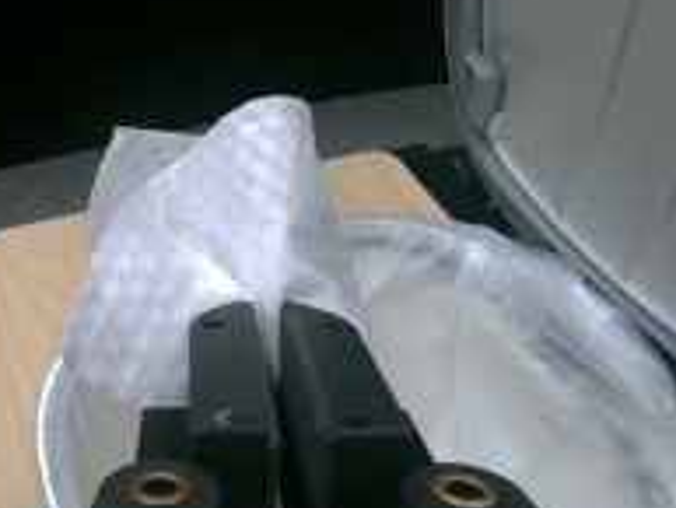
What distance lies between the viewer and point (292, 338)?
97 mm

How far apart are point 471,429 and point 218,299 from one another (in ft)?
0.80

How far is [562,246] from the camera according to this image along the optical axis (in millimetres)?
308

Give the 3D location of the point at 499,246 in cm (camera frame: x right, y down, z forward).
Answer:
(6.3, -0.2, 32.8)

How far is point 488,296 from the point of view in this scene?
0.32 meters

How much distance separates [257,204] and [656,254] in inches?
7.34

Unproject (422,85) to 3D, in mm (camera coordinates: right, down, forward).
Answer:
(173, -368, 1774)

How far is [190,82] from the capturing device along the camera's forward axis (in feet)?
4.69

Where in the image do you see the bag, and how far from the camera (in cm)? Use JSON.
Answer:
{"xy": [201, 222], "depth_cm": 13.6}

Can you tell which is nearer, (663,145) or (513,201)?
(663,145)

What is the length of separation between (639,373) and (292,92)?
54.21 inches

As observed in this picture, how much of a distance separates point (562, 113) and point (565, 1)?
0.133ft

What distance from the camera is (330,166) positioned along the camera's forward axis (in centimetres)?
73.5

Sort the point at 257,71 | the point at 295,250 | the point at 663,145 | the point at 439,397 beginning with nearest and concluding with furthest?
the point at 295,250 → the point at 663,145 → the point at 439,397 → the point at 257,71

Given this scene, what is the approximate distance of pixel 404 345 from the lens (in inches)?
13.99

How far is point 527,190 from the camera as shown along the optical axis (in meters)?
0.32

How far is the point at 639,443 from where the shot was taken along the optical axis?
28.2 cm

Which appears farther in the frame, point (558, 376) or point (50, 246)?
point (50, 246)
